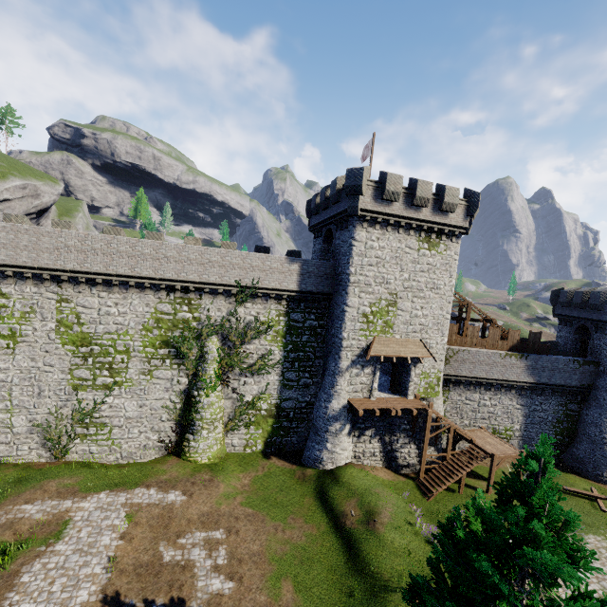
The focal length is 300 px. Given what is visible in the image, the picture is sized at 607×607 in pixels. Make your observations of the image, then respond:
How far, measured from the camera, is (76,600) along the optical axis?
504 inches

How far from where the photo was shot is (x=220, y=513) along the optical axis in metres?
18.7

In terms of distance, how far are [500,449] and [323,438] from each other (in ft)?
47.3

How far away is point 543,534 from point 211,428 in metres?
21.1

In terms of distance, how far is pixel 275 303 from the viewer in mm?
24453

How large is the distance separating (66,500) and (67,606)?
6.69m

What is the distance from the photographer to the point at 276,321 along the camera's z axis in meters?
24.6

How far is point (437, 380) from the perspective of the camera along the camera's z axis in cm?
2591

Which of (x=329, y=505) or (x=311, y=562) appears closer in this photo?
(x=311, y=562)

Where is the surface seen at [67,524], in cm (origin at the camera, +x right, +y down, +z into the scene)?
(-1267, 1185, 1631)

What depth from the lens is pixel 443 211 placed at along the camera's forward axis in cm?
2366

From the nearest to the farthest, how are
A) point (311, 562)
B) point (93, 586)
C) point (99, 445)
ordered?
1. point (93, 586)
2. point (311, 562)
3. point (99, 445)

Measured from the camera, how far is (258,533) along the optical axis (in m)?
17.9

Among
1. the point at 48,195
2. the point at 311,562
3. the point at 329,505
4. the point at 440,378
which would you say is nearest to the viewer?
the point at 311,562

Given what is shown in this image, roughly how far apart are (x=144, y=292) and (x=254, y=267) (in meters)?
7.99

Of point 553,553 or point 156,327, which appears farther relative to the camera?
point 156,327

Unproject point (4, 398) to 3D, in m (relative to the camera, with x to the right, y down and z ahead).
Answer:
(-19.84, 6.32, 20.12)

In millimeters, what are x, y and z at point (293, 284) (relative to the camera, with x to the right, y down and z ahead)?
(-794, -1550, 24188)

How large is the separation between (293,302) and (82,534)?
18523 mm

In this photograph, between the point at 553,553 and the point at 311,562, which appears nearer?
the point at 553,553

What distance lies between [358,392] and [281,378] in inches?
252

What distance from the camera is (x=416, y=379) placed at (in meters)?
25.3

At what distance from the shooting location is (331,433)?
23.2m
